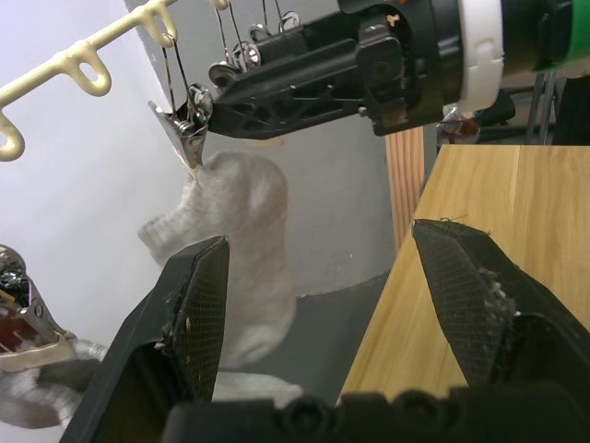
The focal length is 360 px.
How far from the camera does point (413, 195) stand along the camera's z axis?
483 mm

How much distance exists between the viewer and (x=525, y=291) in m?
0.066

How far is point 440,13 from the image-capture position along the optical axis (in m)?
0.122

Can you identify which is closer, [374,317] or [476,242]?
[476,242]

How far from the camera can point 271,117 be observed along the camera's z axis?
144 mm

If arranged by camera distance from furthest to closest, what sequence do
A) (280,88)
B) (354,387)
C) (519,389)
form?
(354,387)
(280,88)
(519,389)

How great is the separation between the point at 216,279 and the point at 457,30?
4.55 inches

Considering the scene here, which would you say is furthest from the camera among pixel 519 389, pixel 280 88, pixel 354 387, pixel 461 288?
pixel 354 387

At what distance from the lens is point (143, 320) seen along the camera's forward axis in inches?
2.59

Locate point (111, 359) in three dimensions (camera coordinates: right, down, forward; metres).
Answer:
(-0.032, 0.023, 0.061)

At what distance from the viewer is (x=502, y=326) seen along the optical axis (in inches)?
2.52

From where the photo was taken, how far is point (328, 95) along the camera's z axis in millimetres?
137

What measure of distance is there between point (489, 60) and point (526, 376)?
0.111 m

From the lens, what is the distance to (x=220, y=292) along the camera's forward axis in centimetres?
9.4

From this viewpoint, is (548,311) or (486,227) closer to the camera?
(548,311)

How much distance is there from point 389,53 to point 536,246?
1.031 feet

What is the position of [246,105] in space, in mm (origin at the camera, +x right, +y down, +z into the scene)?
(-20, -45, 141)

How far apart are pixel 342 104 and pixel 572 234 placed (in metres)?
0.332

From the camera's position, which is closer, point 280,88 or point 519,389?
point 519,389

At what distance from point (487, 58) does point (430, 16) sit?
1.05 inches

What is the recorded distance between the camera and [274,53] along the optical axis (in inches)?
5.99

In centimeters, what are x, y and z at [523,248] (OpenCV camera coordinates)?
(22.0, 2.7, 35.2)
